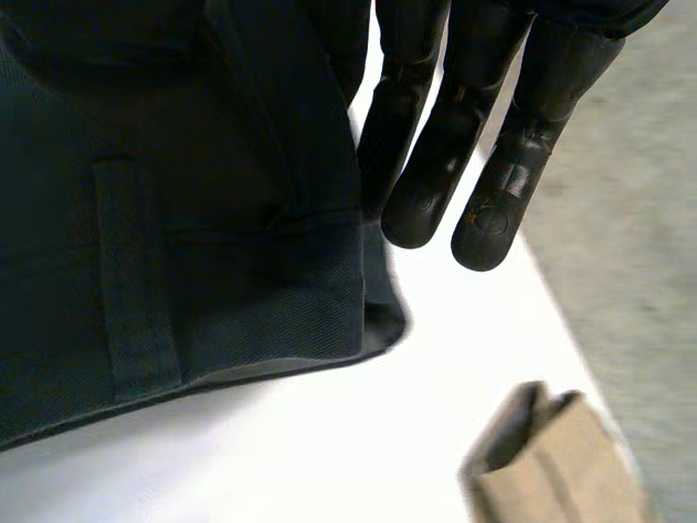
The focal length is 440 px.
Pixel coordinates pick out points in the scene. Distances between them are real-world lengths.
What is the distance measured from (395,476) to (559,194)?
50.4 cm

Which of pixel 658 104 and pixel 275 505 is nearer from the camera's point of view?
pixel 275 505

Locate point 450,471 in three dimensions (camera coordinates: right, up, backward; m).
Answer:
(0.070, -0.145, -0.299)

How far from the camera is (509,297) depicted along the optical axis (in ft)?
1.681

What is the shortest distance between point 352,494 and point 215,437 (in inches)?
3.46

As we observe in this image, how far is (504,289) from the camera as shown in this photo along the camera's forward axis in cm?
50.7

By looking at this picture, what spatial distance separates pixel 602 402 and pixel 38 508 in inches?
26.79

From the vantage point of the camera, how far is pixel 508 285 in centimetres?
52.5

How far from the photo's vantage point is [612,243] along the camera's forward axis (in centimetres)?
59.1

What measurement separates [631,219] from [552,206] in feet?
0.324

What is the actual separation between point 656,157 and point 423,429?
0.488 m

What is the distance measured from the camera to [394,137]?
129 millimetres

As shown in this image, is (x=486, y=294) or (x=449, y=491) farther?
(x=486, y=294)

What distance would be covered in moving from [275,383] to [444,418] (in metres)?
0.152

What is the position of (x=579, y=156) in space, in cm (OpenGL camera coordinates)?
(31.9, 14.6, -59.7)

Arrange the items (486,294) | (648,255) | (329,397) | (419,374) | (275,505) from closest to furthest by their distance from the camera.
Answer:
(275,505) < (329,397) < (419,374) < (486,294) < (648,255)

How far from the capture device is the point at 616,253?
0.590m

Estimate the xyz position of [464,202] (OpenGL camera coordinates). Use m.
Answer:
(0.139, 0.071, -0.520)

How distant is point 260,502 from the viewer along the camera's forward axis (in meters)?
0.195

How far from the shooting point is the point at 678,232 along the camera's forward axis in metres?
0.547

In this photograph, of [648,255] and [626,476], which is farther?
[648,255]

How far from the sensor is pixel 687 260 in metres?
0.546

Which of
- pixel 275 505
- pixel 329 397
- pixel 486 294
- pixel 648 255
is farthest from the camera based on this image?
pixel 648 255
